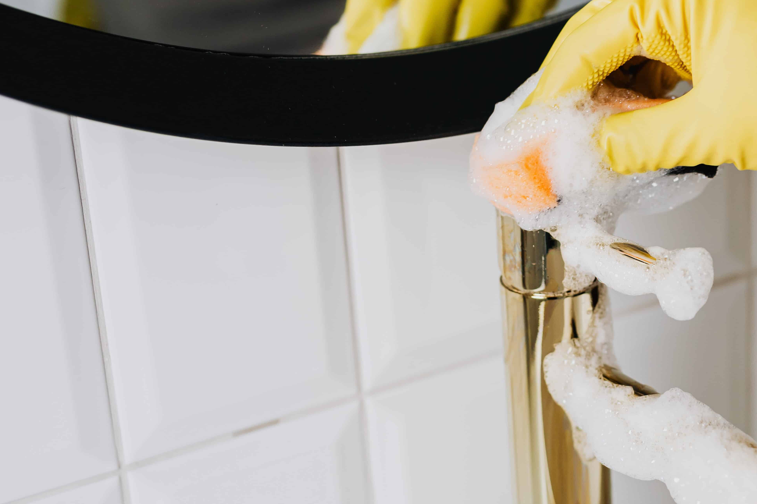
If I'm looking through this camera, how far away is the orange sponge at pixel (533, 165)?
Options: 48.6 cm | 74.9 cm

74.9 cm

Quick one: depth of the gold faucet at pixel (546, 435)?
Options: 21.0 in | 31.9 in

31.9 in

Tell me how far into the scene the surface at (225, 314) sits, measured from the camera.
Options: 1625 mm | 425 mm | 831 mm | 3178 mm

831 mm

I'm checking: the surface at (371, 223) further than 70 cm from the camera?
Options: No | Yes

Yes

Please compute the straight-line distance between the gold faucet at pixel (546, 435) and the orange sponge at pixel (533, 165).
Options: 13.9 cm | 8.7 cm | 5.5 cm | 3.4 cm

13.9 cm

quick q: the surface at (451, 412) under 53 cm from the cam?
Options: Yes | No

No

